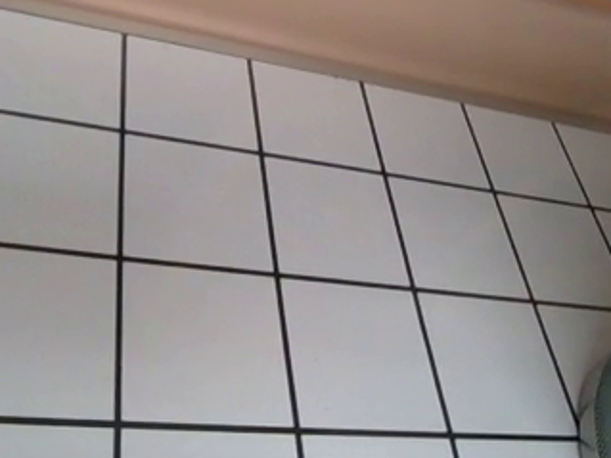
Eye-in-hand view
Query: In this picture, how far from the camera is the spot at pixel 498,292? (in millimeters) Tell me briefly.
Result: Somewhere near 553 mm.
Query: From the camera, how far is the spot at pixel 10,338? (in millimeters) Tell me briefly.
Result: Looks like 390 mm.
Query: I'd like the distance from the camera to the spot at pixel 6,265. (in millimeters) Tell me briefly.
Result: Roughly 412 mm from the viewpoint.
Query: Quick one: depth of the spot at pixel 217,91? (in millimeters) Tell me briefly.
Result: Somewhere near 557 mm.
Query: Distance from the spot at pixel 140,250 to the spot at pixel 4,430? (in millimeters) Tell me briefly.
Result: ~131 mm
